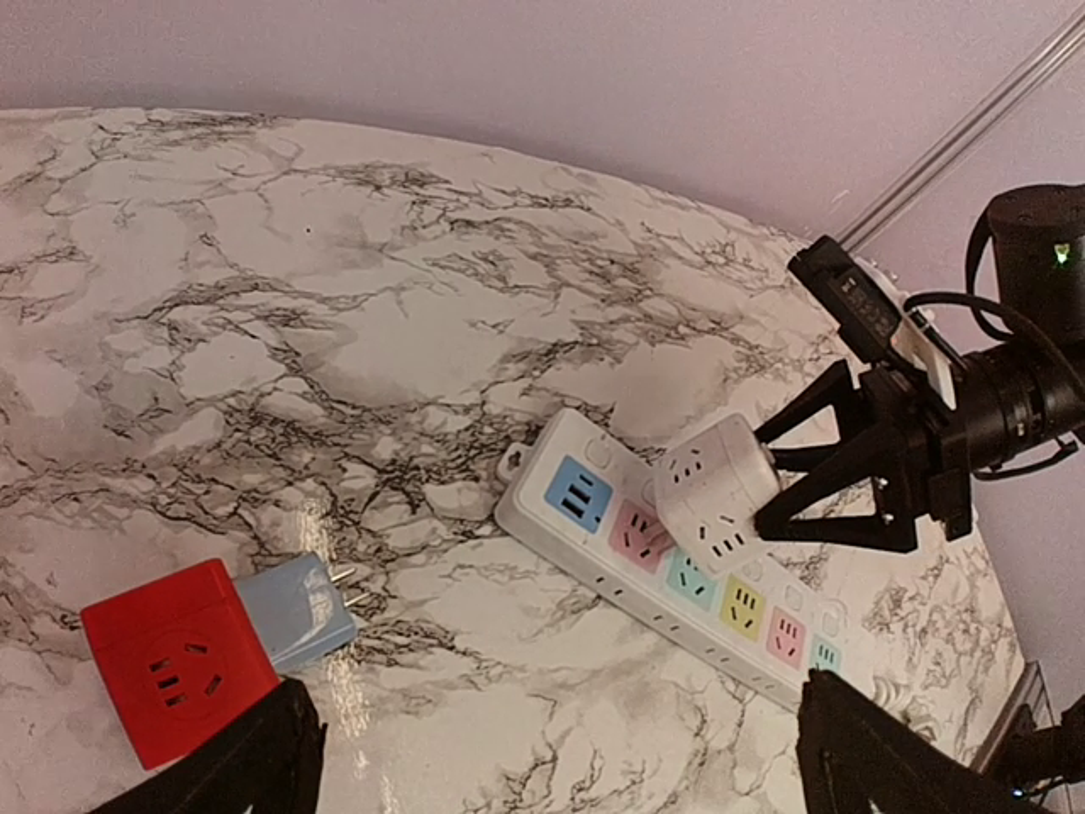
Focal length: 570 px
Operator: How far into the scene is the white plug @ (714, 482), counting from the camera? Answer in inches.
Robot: Around 10.2 in.
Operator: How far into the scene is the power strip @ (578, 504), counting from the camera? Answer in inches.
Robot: Around 11.8 in.
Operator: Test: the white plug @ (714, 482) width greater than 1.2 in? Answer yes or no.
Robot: Yes.
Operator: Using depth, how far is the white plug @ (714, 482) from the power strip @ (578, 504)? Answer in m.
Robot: Around 0.076 m.
